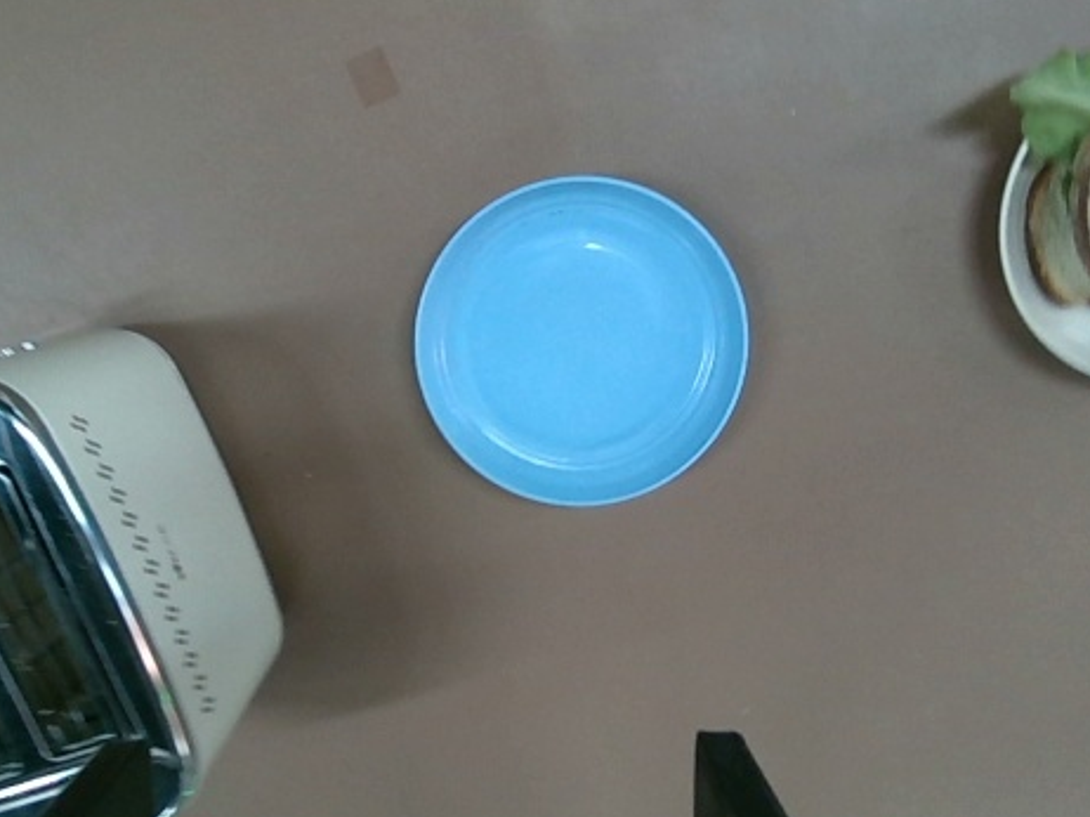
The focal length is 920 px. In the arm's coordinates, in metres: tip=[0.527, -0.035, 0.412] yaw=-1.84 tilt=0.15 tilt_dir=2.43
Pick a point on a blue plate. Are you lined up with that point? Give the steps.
Blue plate: at (583, 317)
Going straight down, the gripper lands at: (515, 359)
Error right in the picture ≈ 0.043 m
Error up in the picture ≈ 0.026 m
Picture right, in the arm's axes = (cos(yaw), sin(yaw)) = (cos(-1.84), sin(-1.84)) = (-0.266, -0.964)
Picture up, in the arm's axes = (-sin(yaw), cos(yaw)) = (0.964, -0.266)
Move = error right · picture right + error up · picture up = 0.043 · (-0.266, -0.964) + 0.026 · (0.964, -0.266) = (0.014, -0.048) m
Target = tip + move = (0.527, -0.035) + (0.014, -0.048) = (0.541, -0.083) m
Length of the move = √(0.014² + (-0.048)²) = 0.050 m
Lined up (within 0.02 m)? 0.050 ≥ 0.02, so no
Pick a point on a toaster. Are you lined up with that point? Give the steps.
Toaster: at (5, 530)
Going straight down, the gripper lands at: (515, 359)
Error right in the picture ≈ -0.231 m
Error up in the picture ≈ -0.047 m
Picture right, in the arm's axes = (cos(yaw), sin(yaw)) = (cos(-1.84), sin(-1.84)) = (-0.266, -0.964)
Picture up, in the arm's axes = (-sin(yaw), cos(yaw)) = (0.964, -0.266)
Move = error right · picture right + error up · picture up = -0.231 · (-0.266, -0.964) + (-0.047) · (0.964, -0.266) = (0.016, 0.235) m
Target = tip + move = (0.527, -0.035) + (0.016, 0.235) = (0.543, 0.200) m
Length of the move = √(0.016² + 0.235²) = 0.236 m
Lined up (within 0.02 m)? 0.236 ≥ 0.02, so no
